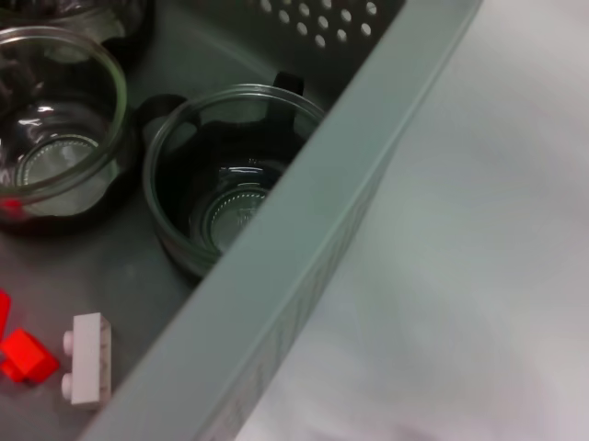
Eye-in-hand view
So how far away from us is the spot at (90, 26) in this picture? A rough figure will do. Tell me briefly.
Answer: Close to 23 centimeters.
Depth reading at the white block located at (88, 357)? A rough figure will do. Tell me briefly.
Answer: The camera is 20 centimeters from the white block located at (88, 357).
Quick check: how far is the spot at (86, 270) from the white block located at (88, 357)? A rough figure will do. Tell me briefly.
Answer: approx 4 centimeters
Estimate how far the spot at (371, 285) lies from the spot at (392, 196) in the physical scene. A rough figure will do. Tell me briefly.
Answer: Roughly 4 centimeters.
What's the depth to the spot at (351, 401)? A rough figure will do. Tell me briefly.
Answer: Its depth is about 21 centimeters.
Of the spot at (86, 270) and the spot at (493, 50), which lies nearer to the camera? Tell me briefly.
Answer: The spot at (86, 270), I think.
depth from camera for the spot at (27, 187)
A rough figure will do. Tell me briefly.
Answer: The camera is 19 centimeters from the spot at (27, 187).
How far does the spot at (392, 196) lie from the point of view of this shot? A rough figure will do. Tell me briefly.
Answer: Its depth is about 25 centimeters.
